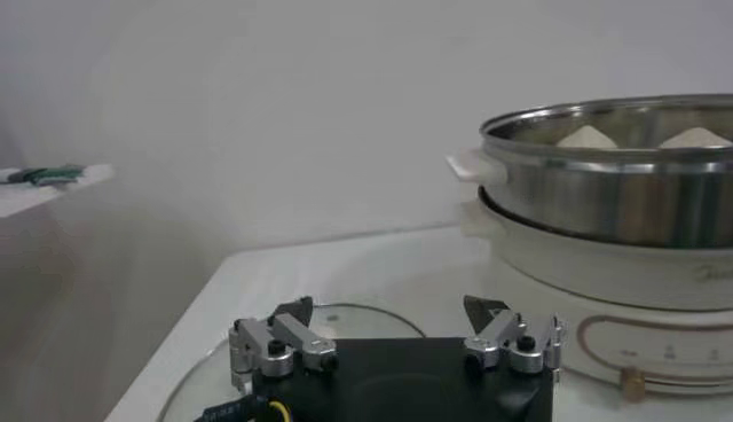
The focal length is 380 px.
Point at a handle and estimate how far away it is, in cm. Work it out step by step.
Position in the image: (477, 167)
Opposite edges: (450, 167), (505, 167)
Size in pixels = 505 - 450 = 55 px
True size: about 5.3 cm
Depth = focal length * true size / size in pixels = 380 * 5.3 / 55 = 36.6 cm
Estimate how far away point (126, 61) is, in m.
0.601
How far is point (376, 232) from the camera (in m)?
0.715
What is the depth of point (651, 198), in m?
0.260
